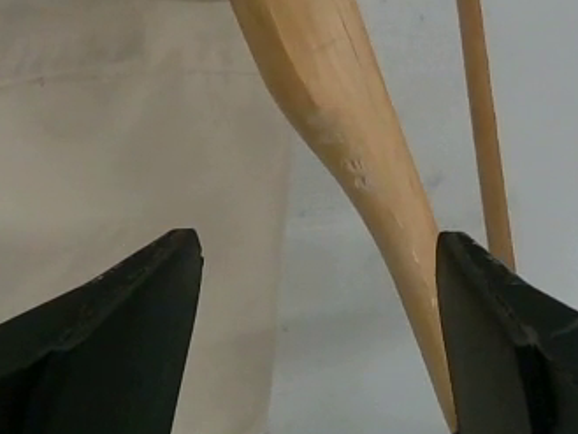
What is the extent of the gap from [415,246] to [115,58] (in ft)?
0.49

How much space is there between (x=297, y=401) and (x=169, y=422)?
275 millimetres

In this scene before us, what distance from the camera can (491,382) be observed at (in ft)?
0.32

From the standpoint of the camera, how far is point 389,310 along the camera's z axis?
16.17 inches

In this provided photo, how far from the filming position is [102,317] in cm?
9.7

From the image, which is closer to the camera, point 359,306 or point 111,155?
point 111,155

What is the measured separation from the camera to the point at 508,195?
0.44 metres

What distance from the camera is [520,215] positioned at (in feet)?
1.47

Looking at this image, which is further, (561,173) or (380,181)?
(561,173)

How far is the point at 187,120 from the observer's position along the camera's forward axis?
29.8 cm

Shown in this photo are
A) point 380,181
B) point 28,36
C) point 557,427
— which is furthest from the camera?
point 28,36

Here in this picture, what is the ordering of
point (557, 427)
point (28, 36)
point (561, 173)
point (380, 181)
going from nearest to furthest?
point (557, 427)
point (380, 181)
point (28, 36)
point (561, 173)

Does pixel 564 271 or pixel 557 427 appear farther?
pixel 564 271

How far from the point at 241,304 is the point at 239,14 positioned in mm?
200

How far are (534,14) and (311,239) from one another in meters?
0.20

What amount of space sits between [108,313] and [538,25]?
1.295 ft

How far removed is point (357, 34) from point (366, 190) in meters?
0.04

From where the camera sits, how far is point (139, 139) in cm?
29.1

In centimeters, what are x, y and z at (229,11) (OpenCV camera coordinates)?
(-2.5, -8.8, 29.1)

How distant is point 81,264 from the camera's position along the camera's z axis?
0.970 feet

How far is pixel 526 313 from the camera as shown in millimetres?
94

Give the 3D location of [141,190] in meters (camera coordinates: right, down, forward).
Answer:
(-0.062, -0.012, 0.298)

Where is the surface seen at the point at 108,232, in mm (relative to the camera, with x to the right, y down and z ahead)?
(-75, 6, 297)
